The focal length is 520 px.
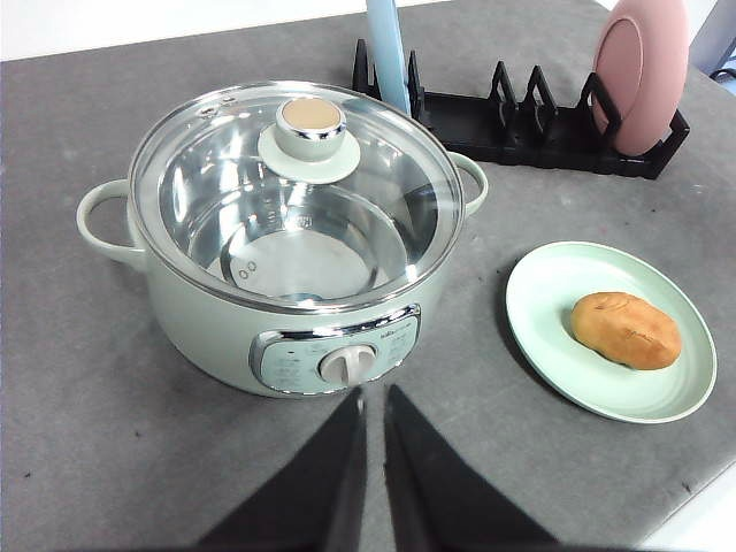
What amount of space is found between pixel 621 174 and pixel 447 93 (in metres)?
0.265

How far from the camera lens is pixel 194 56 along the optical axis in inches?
28.37

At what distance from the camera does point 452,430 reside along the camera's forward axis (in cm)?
43.0

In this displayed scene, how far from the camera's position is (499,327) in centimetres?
50.5

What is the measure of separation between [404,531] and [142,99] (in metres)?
0.682

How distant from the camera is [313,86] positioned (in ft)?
1.531

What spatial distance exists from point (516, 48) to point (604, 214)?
1.283 ft

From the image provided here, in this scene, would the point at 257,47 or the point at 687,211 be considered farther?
the point at 257,47

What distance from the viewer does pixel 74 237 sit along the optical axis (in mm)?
503

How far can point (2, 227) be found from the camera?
0.499 metres

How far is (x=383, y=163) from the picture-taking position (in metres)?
0.474

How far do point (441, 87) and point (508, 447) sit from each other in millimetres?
537

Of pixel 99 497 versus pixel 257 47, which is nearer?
pixel 99 497

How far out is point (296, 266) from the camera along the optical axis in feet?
1.562

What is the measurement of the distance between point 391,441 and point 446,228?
29.9 cm

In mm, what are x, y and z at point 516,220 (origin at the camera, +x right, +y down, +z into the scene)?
(156, -64, 608)

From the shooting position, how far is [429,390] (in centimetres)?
45.1

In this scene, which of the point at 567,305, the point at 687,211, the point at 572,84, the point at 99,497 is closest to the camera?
the point at 99,497

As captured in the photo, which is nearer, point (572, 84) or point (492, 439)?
point (492, 439)

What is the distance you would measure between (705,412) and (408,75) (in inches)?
19.82

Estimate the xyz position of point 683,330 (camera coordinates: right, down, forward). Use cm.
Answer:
(30.1, 5.6, 52.6)

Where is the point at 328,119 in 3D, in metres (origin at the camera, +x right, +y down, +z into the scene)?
(-0.036, -0.103, 0.346)

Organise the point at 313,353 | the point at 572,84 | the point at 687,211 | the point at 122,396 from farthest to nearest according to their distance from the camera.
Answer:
the point at 572,84 → the point at 687,211 → the point at 122,396 → the point at 313,353
